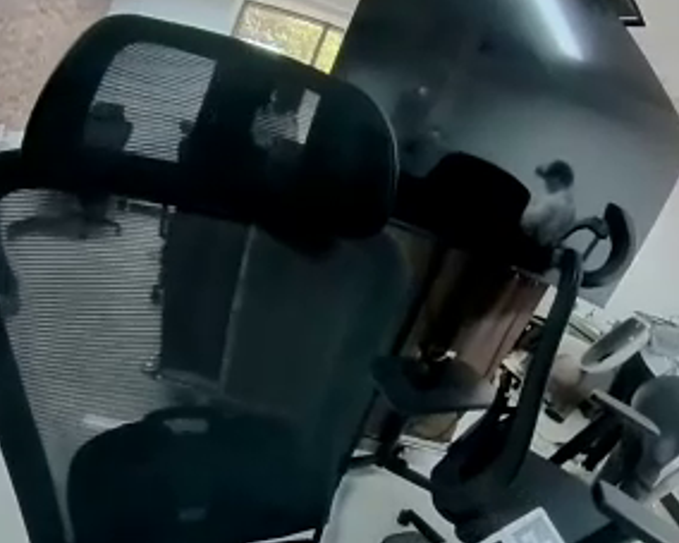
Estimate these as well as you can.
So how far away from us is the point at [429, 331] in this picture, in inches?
Depth: 38.5 in.
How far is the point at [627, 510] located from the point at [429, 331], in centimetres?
Straight line: 66.6 cm.
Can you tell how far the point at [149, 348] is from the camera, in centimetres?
The depth is 33.5 cm.
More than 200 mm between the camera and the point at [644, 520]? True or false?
True.
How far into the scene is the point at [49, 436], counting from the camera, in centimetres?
Roughly 29.0 cm from the viewpoint.
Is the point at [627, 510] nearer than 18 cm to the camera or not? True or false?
False.
